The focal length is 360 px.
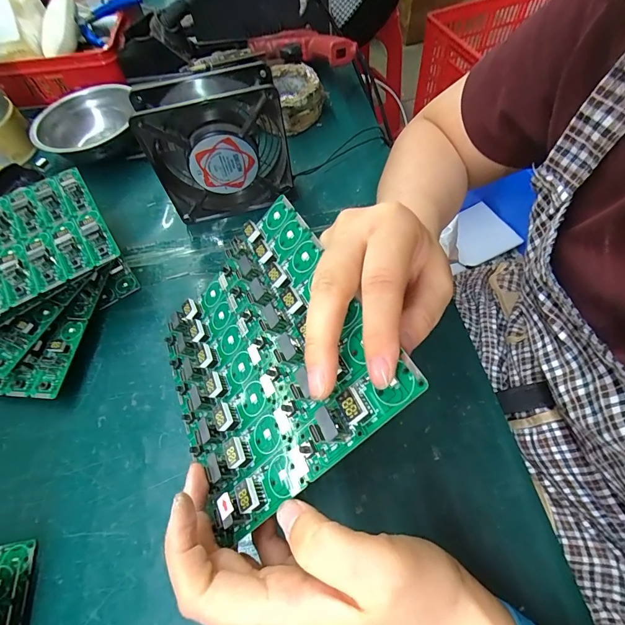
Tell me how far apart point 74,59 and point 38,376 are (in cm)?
38.4

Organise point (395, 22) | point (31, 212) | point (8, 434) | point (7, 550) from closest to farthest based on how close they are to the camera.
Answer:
1. point (7, 550)
2. point (8, 434)
3. point (31, 212)
4. point (395, 22)

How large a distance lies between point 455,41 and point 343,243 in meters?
1.503

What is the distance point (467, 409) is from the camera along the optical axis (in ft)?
0.883

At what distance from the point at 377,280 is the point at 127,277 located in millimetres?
283

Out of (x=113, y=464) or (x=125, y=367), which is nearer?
(x=113, y=464)

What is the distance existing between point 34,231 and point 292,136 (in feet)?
0.940

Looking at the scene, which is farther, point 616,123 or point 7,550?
point 7,550

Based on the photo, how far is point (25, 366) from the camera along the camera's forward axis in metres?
0.285

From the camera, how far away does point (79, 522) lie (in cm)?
25.2

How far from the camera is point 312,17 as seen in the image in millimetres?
514

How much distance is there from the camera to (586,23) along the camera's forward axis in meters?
0.203

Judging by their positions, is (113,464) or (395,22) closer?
(113,464)

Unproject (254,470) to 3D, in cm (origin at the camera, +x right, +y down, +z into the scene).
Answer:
(-2.9, 7.8, 17.9)

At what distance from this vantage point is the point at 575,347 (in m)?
0.234

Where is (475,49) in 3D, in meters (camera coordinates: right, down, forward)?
(0.589, -0.949, 1.310)

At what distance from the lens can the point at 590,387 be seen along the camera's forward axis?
0.732ft

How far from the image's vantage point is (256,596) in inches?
5.41

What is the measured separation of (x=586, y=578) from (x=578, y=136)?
1.139 feet

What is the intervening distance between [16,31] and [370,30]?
108.0 centimetres

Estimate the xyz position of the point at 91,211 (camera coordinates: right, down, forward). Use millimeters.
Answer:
(-191, -87, 315)

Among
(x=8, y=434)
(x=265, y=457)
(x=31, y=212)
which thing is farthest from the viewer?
(x=31, y=212)

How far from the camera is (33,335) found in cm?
28.8
